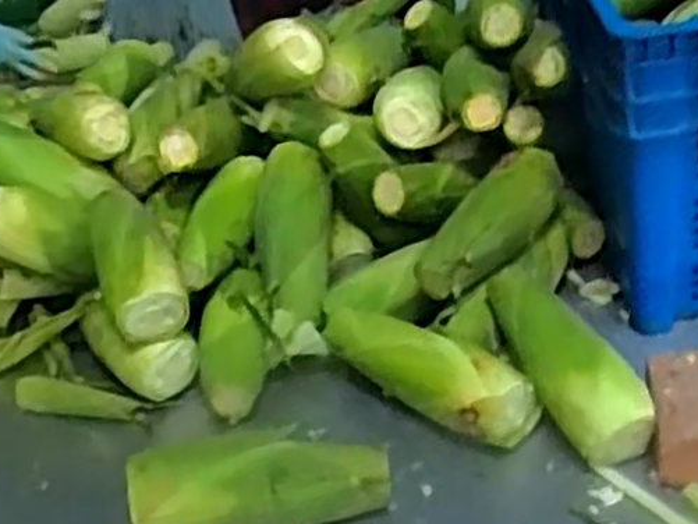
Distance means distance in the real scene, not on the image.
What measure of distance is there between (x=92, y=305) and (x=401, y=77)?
1.284ft

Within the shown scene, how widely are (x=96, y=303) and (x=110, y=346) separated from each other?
4.4 cm

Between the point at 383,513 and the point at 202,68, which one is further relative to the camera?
the point at 202,68

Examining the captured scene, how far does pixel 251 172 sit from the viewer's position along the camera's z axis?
3.245ft

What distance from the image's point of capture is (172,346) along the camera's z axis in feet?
2.855

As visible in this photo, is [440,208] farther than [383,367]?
Yes

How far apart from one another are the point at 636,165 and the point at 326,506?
1.230 feet

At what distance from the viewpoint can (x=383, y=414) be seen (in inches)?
31.44

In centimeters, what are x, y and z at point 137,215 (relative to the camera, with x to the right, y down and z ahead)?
(-19.8, -4.4, 89.1)

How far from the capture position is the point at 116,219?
89.1 cm

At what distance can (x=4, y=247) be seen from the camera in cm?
92.0

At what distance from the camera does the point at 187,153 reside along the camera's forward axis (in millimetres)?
950

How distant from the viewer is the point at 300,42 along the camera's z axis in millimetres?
946

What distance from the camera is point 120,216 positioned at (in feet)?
2.925

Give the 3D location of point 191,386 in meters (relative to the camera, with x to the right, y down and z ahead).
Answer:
(-0.143, 0.113, 0.864)

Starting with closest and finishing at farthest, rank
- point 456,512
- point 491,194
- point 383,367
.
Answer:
point 456,512
point 383,367
point 491,194

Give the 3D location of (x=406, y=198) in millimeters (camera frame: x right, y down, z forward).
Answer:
(55, -62, 915)

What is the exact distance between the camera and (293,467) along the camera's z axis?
68.9cm

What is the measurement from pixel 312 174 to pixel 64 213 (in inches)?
9.46

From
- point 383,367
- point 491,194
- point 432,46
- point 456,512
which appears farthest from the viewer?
point 432,46

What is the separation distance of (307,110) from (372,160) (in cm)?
13.2
